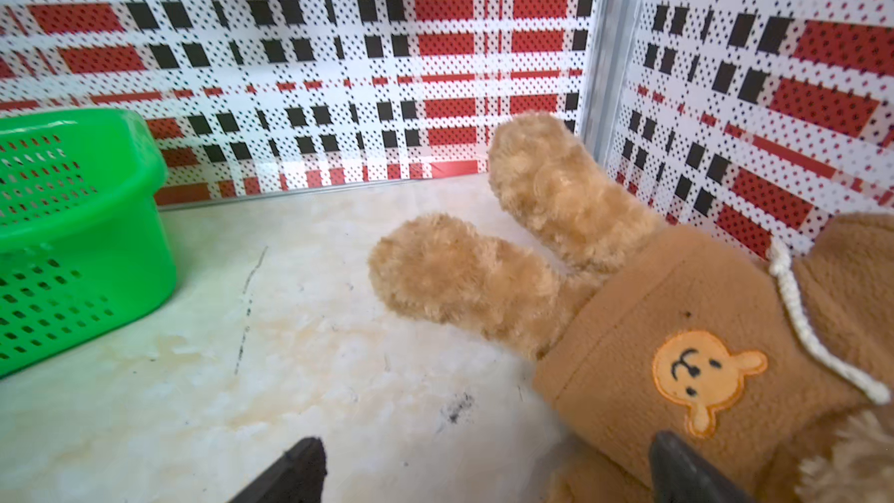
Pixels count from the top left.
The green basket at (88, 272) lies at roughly 22.4 cm from the camera.
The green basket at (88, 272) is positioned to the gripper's left.
